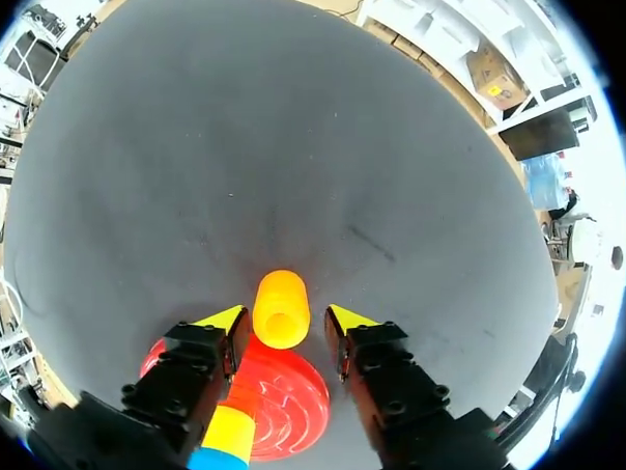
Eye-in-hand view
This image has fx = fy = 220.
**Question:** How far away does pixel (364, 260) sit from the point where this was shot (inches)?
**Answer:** 6in

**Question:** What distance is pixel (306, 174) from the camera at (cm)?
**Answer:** 14cm

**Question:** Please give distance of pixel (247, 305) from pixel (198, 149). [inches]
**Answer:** 5in

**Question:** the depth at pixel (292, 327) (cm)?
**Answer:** 9cm

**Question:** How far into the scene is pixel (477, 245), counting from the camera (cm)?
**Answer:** 17cm

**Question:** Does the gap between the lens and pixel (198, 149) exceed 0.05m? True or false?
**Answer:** true

